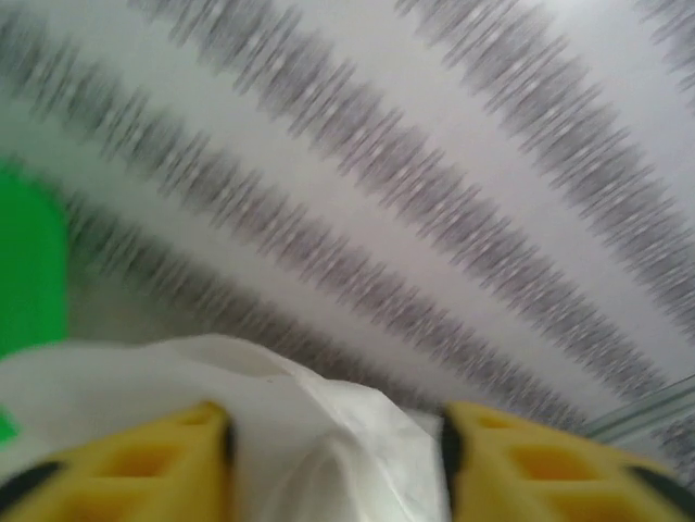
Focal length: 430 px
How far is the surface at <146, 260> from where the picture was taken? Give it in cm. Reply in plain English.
The surface at <146, 260> appears at a camera distance of 47.8 centimetres.
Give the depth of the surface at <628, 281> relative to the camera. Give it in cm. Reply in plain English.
The camera sees the surface at <628, 281> at a depth of 53.6 centimetres.
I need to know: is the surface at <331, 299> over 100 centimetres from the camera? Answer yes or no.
no
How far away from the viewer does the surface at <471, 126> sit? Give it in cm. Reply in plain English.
The surface at <471, 126> is at a depth of 40.0 centimetres.
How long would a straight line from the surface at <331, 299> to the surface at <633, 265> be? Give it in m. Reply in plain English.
The distance separating the surface at <331, 299> and the surface at <633, 265> is roughly 0.374 metres.
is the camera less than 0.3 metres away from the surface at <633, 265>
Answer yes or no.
no
